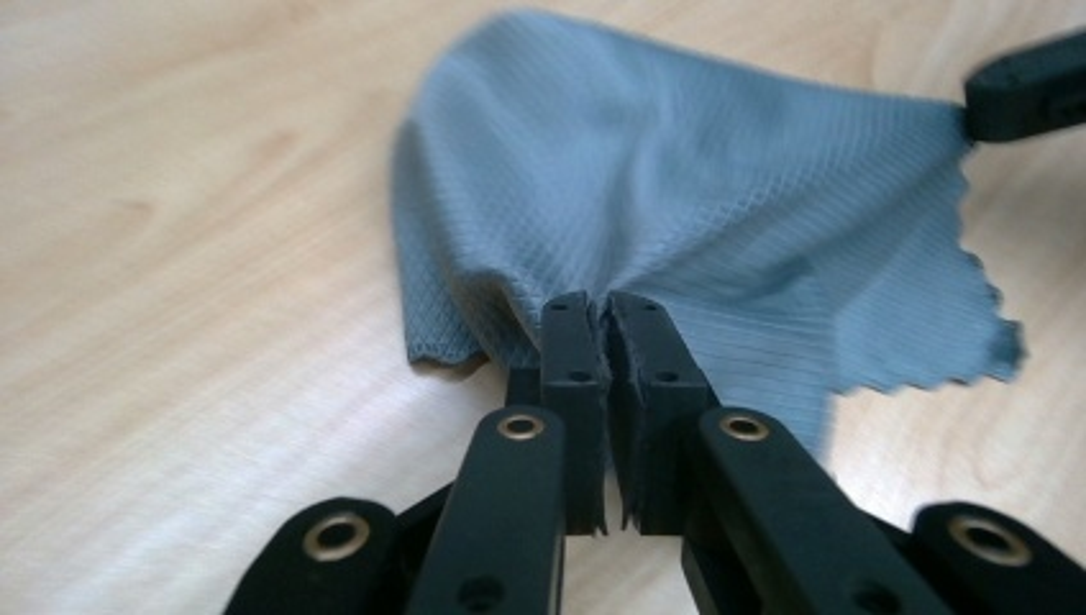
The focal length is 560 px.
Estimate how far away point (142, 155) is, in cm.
18.1
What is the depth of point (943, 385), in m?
0.166
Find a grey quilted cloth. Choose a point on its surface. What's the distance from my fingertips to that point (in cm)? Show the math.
Where the fingertips would meet: pixel (590, 345), depth ≈ 11.4 cm
Grey quilted cloth: pixel (654, 172), depth ≈ 17.0 cm
Forward = object depth - fingertip depth = 17.0 - 11.4 = 5.6 cm
Right of the fingertips ≈ 2.4 cm
Down from the fingertips ≈ -4.9 cm
Straight-line distance = √(forward² + right² + down²) = √(5.6² + 2.4² + (-4.9)²) = 7.8 cm
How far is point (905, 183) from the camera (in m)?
0.179
